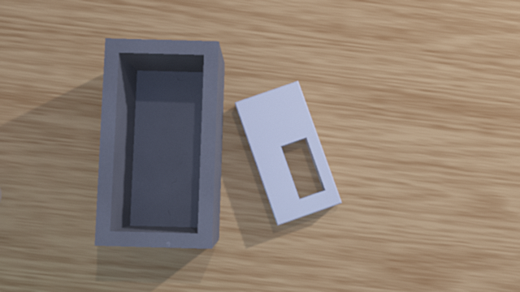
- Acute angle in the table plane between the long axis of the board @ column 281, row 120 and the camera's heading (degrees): 21°
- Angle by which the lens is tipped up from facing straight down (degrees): 5°
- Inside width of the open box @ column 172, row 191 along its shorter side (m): 0.037 m
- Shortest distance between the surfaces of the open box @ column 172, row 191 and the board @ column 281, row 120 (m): 0.006 m
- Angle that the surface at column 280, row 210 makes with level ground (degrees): 0°
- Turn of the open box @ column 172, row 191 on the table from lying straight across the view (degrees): 88°
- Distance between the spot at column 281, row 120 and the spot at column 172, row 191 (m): 0.064 m
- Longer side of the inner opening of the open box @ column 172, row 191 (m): 0.078 m
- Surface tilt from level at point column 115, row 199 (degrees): 90°
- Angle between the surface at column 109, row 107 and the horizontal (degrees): 0°
